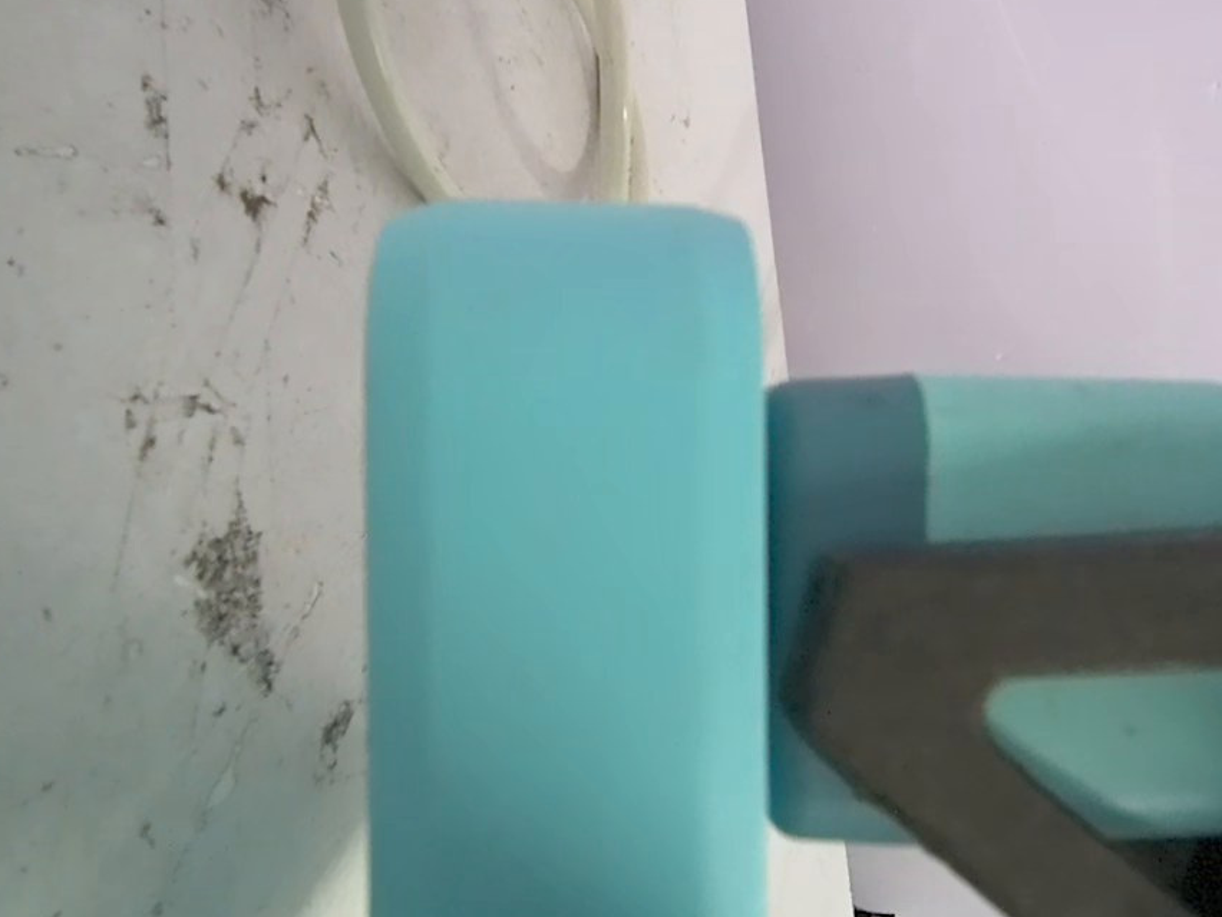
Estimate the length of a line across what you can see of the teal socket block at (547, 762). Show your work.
True size ≈ 3.0 cm
Edge pixels: (368, 764), (766, 761)
Size in the image = sqrt((766 - 368)^2 + (764 - 761)^2) = 398 px
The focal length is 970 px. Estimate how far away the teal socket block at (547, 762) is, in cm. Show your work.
Depth = focal length * true size / size in the image = 970 * 3.0 / 398 = 7.3 cm
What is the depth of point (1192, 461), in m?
0.086
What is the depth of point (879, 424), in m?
0.089
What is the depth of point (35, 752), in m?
0.125
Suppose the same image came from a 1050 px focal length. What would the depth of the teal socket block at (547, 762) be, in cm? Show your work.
Depth = focal length * true size / size in the image = 1050 * 3.0 / 398 = 7.9 cm
